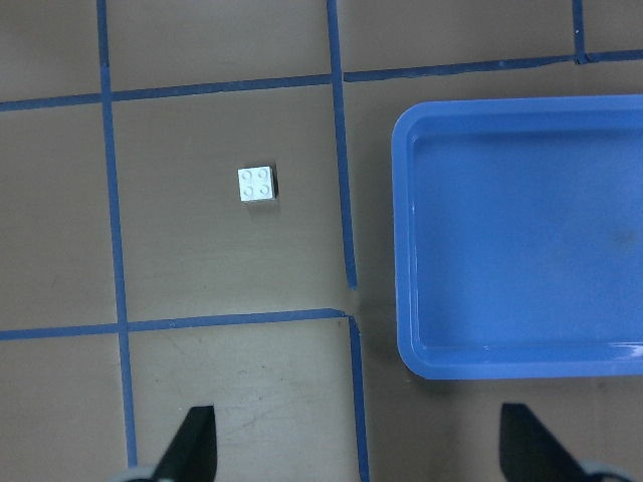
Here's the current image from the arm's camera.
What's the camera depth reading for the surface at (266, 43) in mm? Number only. 483
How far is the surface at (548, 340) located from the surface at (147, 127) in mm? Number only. 468
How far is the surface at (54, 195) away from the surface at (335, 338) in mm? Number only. 333
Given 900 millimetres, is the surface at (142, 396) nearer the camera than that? yes
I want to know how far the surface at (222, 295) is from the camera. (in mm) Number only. 485
